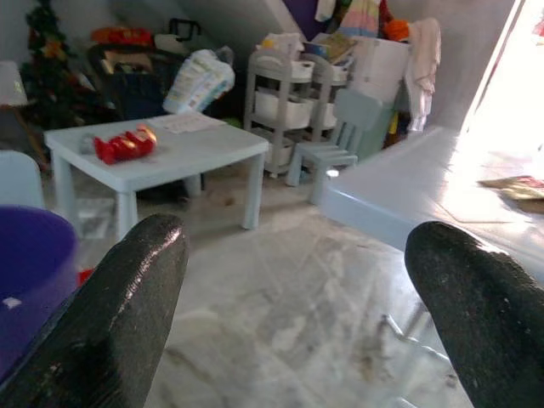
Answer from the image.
- Which one is deeper in the image, point (446, 182) or point (376, 355)?
= point (376, 355)
- How far from the camera would you say point (415, 245) is in meters? A rough figure will do. Digits only.
= 0.09
- Which is further off, point (156, 240) or point (499, 178)?
= point (499, 178)
- i need the depth for point (371, 349)
Answer in meters. A rough figure will do. Digits only.
= 1.15
- Point (463, 317) — depth in meters? A rough figure will do. Digits only.
= 0.07
- Straight-line distance, point (371, 349) to point (499, 178) in meters? A rough figure will do. Digits only.
= 0.75
